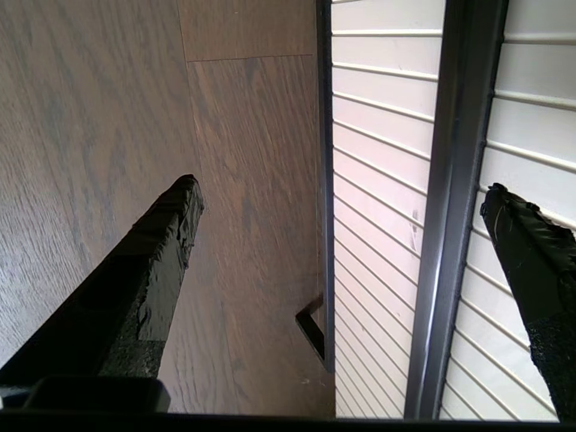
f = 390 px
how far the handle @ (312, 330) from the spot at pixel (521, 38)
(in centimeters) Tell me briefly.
42.6 cm
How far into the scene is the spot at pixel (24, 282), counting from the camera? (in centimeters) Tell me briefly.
38.2 cm, roughly.
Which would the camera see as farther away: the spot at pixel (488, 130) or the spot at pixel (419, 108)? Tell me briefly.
The spot at pixel (419, 108) sits farther back.
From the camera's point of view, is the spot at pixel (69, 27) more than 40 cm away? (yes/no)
no
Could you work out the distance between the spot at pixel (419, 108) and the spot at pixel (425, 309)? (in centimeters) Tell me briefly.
Best guess: 11.2 cm.
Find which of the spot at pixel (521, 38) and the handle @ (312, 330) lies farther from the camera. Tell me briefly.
The farther one is the handle @ (312, 330).
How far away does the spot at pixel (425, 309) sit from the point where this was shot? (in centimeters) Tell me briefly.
I'd estimate 21.5 cm.
